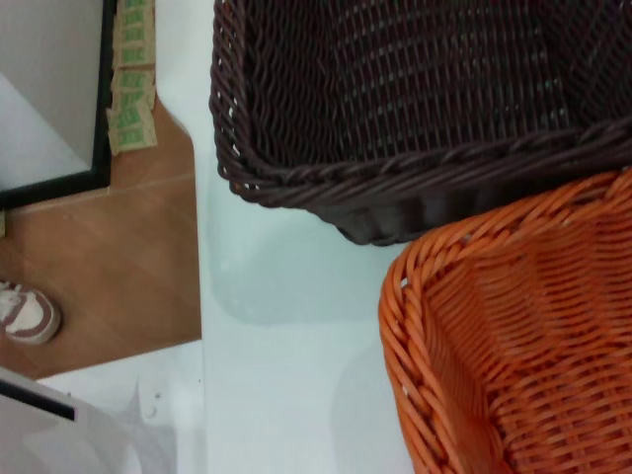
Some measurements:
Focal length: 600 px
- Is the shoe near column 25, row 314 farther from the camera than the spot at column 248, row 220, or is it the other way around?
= shoe near column 25, row 314
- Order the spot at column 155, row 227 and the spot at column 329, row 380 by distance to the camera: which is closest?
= spot at column 329, row 380
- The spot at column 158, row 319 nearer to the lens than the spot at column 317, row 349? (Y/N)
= N
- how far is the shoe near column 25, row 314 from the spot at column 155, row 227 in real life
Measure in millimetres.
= 303
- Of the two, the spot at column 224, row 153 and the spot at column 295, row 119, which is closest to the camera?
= spot at column 224, row 153
